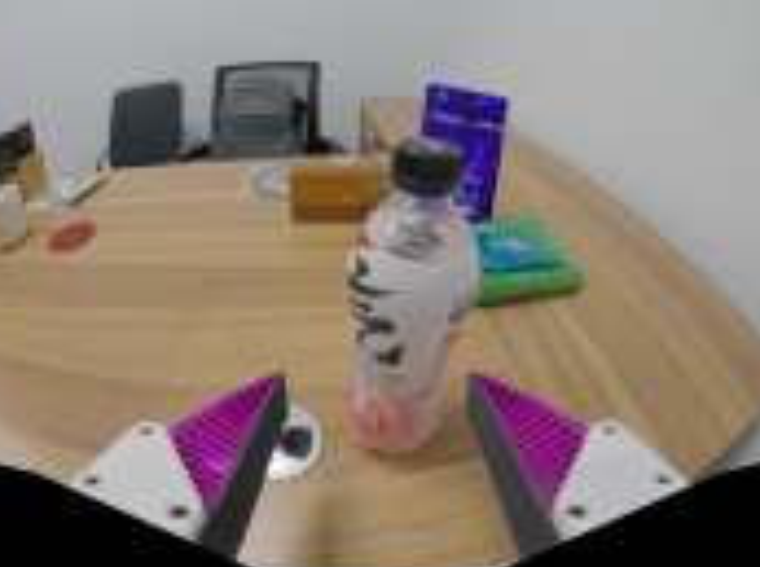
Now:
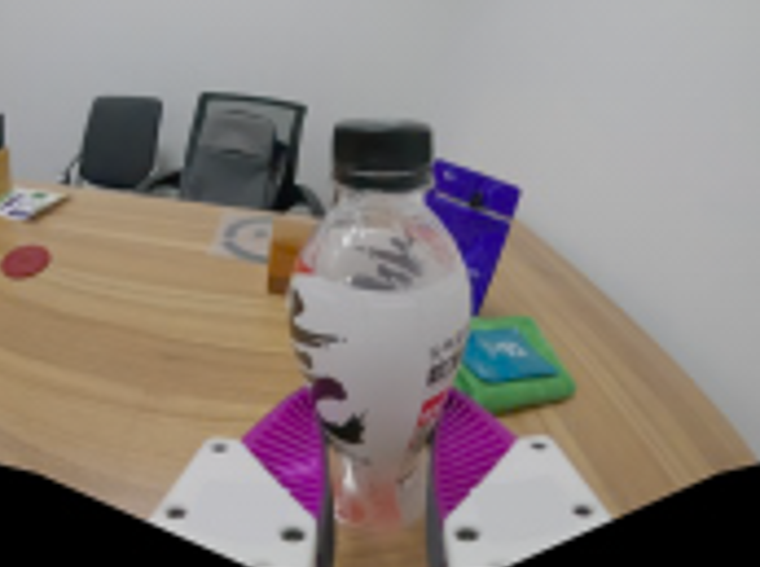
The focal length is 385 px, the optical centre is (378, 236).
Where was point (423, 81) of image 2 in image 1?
[431, 23]
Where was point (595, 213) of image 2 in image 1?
[604, 126]
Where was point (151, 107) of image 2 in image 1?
[171, 90]
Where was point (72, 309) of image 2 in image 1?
[119, 262]
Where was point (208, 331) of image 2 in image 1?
[241, 258]
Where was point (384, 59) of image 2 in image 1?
[389, 7]
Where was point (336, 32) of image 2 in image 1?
out of view
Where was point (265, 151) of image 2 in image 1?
[286, 110]
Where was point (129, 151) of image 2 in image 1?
[156, 133]
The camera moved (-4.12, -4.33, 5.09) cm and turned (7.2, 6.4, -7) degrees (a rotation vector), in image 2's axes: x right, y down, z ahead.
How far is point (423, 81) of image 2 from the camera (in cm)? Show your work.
Same point in image 1: (431, 23)
Lens distortion: too large to triangulate
Depth ~ 172.6 cm
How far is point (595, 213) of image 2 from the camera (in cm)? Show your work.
Same point in image 1: (604, 126)
Lens distortion: too large to triangulate
Depth ~ 80.4 cm
